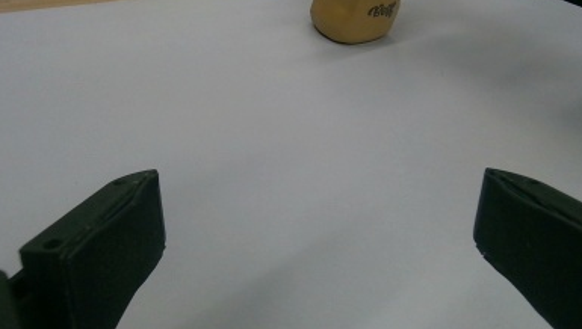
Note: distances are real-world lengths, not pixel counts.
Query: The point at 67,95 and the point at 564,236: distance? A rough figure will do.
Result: 26 centimeters
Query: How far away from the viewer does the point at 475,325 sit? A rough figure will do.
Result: 15 centimeters
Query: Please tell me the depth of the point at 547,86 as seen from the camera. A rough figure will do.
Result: 30 centimeters
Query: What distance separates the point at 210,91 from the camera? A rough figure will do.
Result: 24 centimeters
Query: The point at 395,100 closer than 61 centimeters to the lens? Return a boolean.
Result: True
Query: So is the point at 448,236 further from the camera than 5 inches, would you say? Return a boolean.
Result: True
